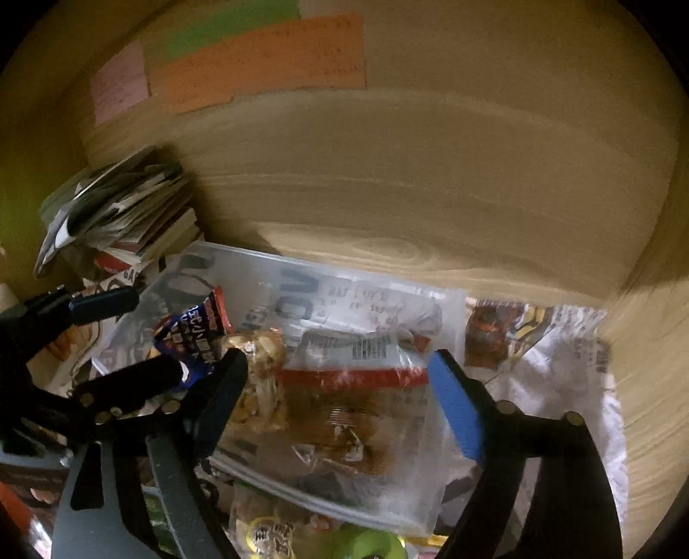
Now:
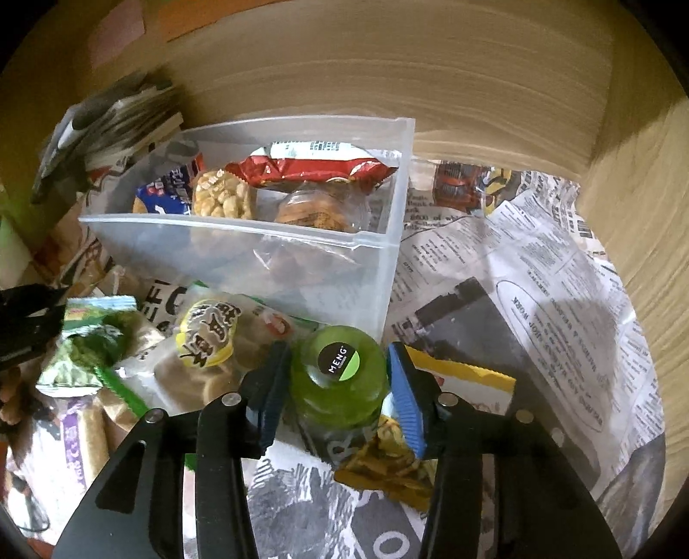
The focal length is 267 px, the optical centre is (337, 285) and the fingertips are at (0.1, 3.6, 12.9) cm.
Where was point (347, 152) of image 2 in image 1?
[393, 360]
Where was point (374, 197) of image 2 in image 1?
[417, 410]
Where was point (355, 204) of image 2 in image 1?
[397, 419]
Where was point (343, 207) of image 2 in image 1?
[385, 421]
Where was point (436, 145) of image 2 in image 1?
[476, 283]
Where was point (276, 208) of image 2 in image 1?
[315, 412]
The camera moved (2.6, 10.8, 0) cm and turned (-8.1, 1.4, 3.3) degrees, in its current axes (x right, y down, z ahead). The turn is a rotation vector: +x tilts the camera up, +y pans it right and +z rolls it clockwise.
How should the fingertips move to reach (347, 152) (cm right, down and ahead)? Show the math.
Match in image 1: (393, 360)
Lens distortion: too large to triangulate
Depth ≈ 15.7 cm
Right of the camera ≈ 0.7 cm
Down from the camera ≈ -8.5 cm
From the fingertips = (right, down, depth) - fingertips = (0.7, -8.5, 15.7) - (0.1, 3.6, 12.9) = (0.6, -12.1, 2.8) cm
Would closing now pinch that exact spot? no
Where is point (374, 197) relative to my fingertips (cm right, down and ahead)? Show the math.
Match in image 1: (417, 410)
Lens distortion: too large to triangulate
Depth ≈ 17.0 cm
Right of the camera ≈ 2.5 cm
Down from the camera ≈ -5.9 cm
From the fingertips = (right, down, depth) - fingertips = (2.5, -5.9, 17.0) - (0.1, 3.6, 12.9) = (2.4, -9.5, 4.1) cm
Would closing now pinch that exact spot? no
